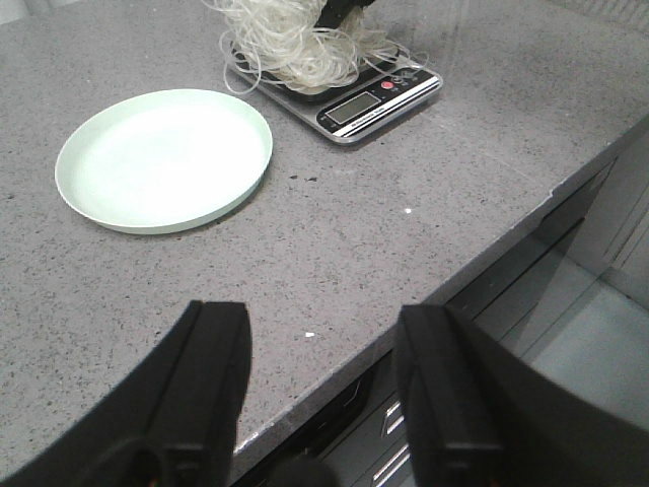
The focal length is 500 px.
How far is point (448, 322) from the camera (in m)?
0.11
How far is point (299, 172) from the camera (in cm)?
44.2
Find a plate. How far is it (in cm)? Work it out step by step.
Location: (165, 161)
Opposite edges: (58, 188), (271, 135)
Size in pixels = sqrt((271 - 58)^2 + (188 - 135)^2) = 219 px
Physical size ≈ 17.9 cm
Depth = focal length * physical size / size in pixels = 500 * 17.9 / 219 = 40.9 cm
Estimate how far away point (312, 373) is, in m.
0.32
